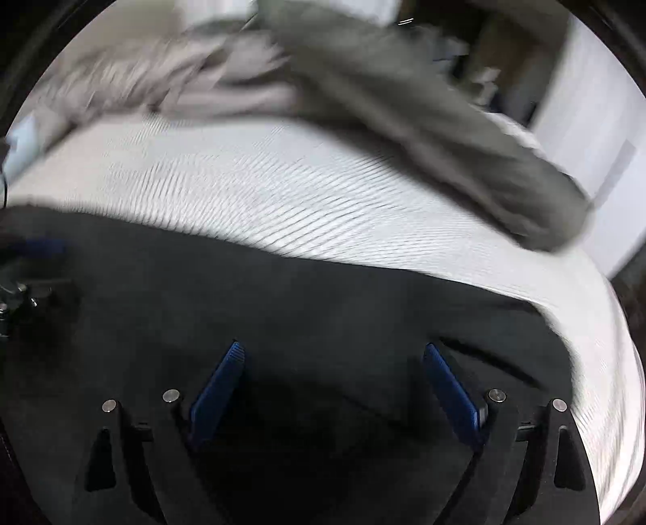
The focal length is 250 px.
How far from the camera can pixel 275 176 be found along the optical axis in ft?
1.051

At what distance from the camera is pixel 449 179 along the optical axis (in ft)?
1.264

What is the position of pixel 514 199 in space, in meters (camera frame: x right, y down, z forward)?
(0.325, -0.130, 0.332)

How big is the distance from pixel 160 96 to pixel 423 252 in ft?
2.366

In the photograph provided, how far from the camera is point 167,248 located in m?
0.184

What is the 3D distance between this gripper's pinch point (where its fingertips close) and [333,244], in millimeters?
141

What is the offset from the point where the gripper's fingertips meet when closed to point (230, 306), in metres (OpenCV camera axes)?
(-0.075, -0.012, 0.041)

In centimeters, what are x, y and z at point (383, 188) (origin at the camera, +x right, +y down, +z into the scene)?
(8.2, -13.1, 36.0)

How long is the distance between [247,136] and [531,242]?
0.589 metres

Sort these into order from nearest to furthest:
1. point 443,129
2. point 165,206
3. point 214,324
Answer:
point 214,324 → point 165,206 → point 443,129

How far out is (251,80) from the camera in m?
0.399

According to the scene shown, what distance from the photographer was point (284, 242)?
0.242 metres

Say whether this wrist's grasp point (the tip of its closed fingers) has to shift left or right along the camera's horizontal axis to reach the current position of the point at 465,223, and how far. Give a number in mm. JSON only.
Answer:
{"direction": "right", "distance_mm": 220}

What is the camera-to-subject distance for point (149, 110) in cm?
42.6

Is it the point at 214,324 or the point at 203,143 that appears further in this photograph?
the point at 203,143

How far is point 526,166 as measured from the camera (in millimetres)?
280

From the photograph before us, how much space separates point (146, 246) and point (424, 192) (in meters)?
0.407

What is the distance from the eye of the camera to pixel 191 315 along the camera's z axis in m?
0.157

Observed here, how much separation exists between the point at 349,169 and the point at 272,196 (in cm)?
15.6

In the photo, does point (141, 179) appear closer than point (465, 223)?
Yes

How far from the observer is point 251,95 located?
1.372 ft

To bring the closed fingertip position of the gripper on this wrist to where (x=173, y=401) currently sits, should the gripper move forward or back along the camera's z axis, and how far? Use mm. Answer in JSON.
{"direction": "back", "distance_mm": 68}

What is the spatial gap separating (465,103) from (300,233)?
0.331 m

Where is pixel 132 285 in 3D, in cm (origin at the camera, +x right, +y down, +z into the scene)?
(-16.3, 1.0, 15.3)

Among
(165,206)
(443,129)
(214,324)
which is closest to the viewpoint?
(214,324)

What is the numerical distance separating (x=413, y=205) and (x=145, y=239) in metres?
0.348
